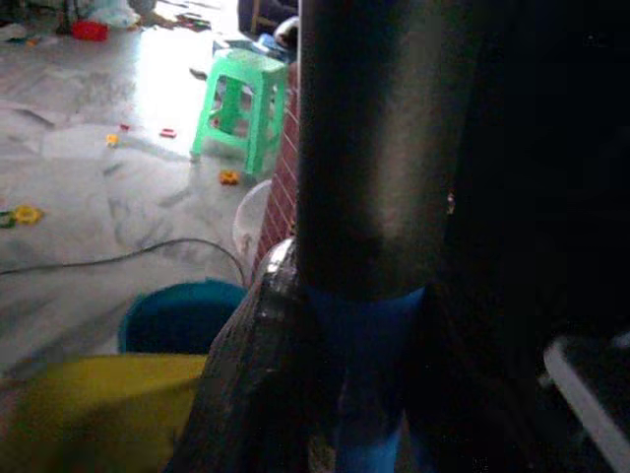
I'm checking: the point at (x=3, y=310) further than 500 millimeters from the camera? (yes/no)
Yes
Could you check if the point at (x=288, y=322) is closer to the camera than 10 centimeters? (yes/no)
Yes
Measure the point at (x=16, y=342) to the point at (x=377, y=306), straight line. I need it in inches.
distance from the point at (x=16, y=342) to the point at (x=377, y=306) is roughly 42 inches
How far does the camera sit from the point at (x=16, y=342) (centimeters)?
Measured from the camera, the point at (x=16, y=342) is 87 centimeters away.
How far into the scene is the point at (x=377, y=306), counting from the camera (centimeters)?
From the viewpoint of this photo, the point at (x=377, y=306) is 6 centimeters away.
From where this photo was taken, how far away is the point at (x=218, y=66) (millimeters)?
Relative to the camera, the point at (x=218, y=66) sits at a depth of 1512 millimeters.
